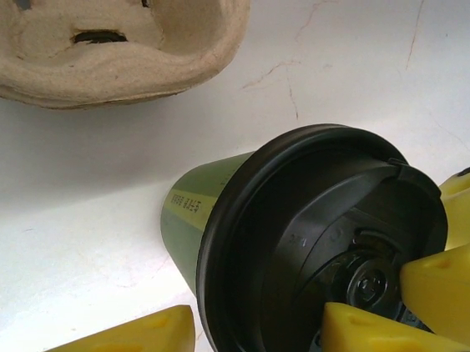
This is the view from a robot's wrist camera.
Between the round black plastic lid at pixel <317, 258> and the brown moulded-pulp cup carrier at pixel <108, 50>, which would min() with key set to pixel x return, the brown moulded-pulp cup carrier at pixel <108, 50> or the round black plastic lid at pixel <317, 258>? -> The brown moulded-pulp cup carrier.
Hooking the round black plastic lid at pixel <317, 258> and towing it leftward across the picture would take it which way, toward the centre or away from the centre? -> Toward the centre.
Is the statement 'the brown moulded-pulp cup carrier at pixel <108, 50> is to the right of the gripper, as the camera sees it' true or false? -> False.
